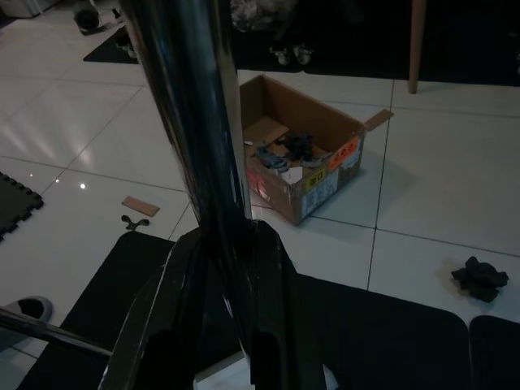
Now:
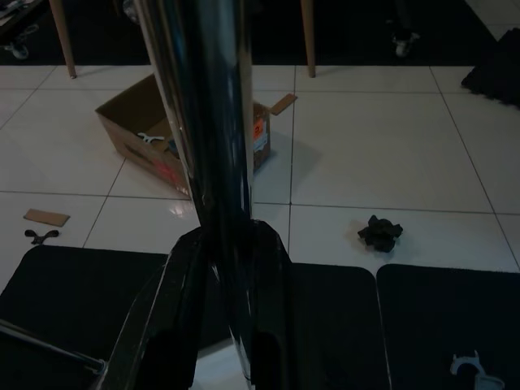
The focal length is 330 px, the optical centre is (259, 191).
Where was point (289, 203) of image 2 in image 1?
[374, 227]
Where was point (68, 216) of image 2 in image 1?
[158, 208]
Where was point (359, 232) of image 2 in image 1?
[453, 273]
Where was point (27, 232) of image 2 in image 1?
[123, 217]
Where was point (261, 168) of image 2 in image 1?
[347, 186]
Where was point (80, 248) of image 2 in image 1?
[166, 239]
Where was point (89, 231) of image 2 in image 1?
[175, 225]
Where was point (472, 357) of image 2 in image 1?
out of view
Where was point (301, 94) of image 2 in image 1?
[398, 111]
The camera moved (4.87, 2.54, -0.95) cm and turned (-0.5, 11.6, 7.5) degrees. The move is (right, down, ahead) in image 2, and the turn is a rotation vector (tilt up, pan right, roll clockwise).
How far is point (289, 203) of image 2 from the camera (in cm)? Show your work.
Match in image 1: (374, 227)
Lens distortion: small
Corrected for the turn = (374, 227) rotated by (0.5, -11.6, -7.5) degrees = (307, 212)
Shift in x = 307 − 289 = 18 px
Pixels from centre = 307 − 259 = 48 px
Depth = (focal length × move right − pixels from centre × move ahead) ÷ shift = (330 × 4.87 − 48 × (-0.95)) ÷ 18 = (1607.1 − (-45.6)) ÷ 18 = 1652.7 ÷ 18 = 91.8 cm
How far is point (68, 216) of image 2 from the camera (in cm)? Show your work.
Match in image 1: (158, 208)
Lens distortion: small
Corrected for the turn = (158, 208) rotated by (0.5, -11.6, -7.5) degrees = (83, 225)
Shift in x = 83 − 68 = 15 px
Pixels from centre = 83 − 259 = -176 px
Depth = (focal length × move right − pixels from centre × move ahead) ÷ shift = (330 × 4.87 − (-176) × (-0.95)) ÷ 15 = (1607.1 − 167.2) ÷ 15 = 1439.9 ÷ 15 = 96.0 cm
